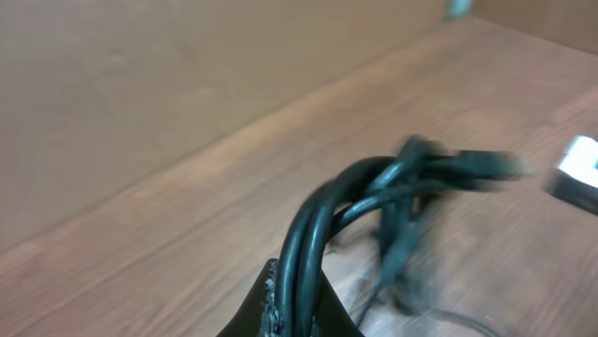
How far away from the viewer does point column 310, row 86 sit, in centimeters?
About 68.4 centimeters
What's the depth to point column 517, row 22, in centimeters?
About 73.7 centimeters
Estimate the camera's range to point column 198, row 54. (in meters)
About 0.507 meters
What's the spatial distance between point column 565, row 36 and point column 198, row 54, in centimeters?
About 78.6 centimeters
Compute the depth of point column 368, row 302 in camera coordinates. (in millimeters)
About 376 millimeters
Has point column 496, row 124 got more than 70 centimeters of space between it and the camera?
No
